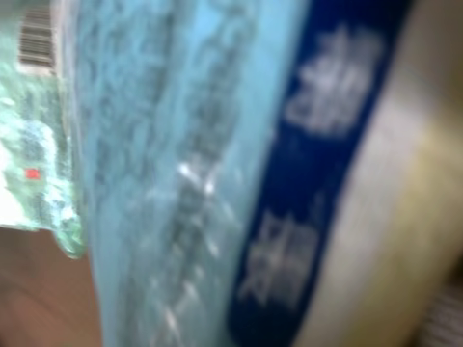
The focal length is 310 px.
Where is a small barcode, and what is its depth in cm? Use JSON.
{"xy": [36, 54], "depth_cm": 11.9}
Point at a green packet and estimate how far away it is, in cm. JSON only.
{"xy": [14, 182], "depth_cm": 13.7}
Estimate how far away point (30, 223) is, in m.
0.147
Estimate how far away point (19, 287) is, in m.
0.261
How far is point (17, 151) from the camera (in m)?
0.131
